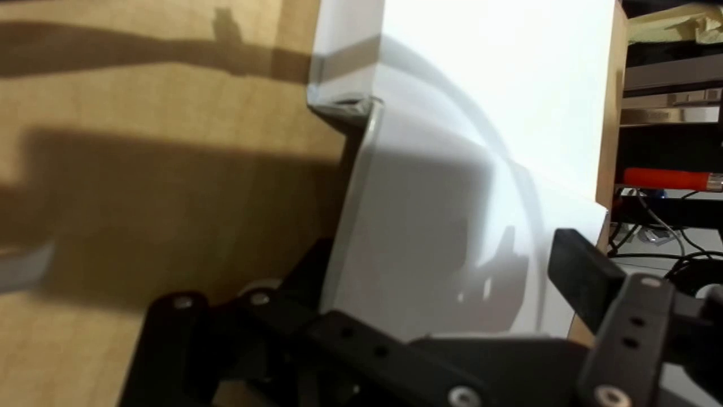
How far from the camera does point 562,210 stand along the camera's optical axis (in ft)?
0.81

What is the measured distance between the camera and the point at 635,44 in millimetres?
1602

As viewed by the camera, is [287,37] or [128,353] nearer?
[128,353]

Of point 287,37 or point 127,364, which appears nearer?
point 127,364

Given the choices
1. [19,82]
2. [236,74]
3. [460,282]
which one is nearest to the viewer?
[19,82]

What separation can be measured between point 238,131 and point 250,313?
0.06m

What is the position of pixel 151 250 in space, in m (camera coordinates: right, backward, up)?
(-0.058, -0.113, -0.012)

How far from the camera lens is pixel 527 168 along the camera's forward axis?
0.760ft

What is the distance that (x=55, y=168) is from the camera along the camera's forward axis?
0.10 m

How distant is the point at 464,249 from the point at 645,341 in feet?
0.32

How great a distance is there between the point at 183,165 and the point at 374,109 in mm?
64

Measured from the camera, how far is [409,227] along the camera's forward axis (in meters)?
0.16

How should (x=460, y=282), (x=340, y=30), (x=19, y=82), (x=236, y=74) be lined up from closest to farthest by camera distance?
(x=19, y=82)
(x=236, y=74)
(x=340, y=30)
(x=460, y=282)

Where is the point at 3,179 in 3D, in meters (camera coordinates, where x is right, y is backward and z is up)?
(-0.079, -0.090, 0.005)

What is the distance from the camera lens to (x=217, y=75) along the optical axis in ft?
0.40

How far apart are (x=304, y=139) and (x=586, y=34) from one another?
0.23 meters

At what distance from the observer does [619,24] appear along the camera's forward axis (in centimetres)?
41.4

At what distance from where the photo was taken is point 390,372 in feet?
0.25

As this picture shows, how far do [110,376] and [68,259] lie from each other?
34 mm

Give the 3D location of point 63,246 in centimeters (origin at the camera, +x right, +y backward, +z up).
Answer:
(-7.2, -9.9, -1.0)

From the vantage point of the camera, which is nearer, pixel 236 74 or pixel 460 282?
pixel 236 74

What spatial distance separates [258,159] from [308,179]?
21mm

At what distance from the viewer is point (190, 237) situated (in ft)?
0.40
